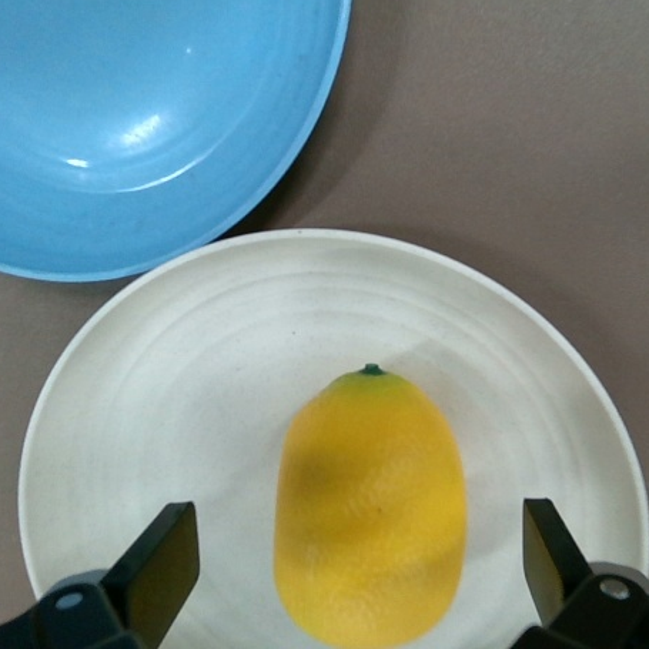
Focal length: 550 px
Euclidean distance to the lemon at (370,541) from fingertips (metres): 0.01
